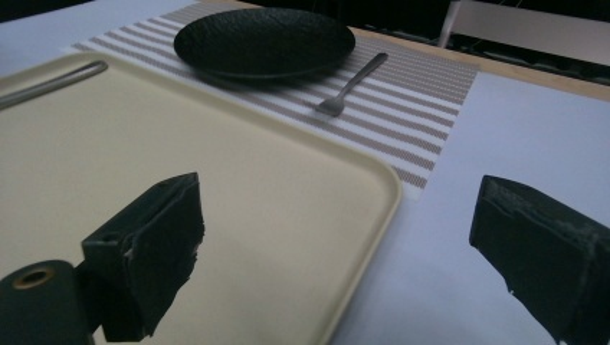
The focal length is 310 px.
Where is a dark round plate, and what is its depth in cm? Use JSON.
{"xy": [256, 43], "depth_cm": 38.6}
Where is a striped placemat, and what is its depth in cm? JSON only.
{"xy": [397, 118], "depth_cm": 29.0}
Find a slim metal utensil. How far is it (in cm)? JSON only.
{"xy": [331, 107], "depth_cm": 29.5}
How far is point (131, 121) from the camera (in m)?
0.271
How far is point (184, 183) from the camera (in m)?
0.082
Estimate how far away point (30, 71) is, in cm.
31.3
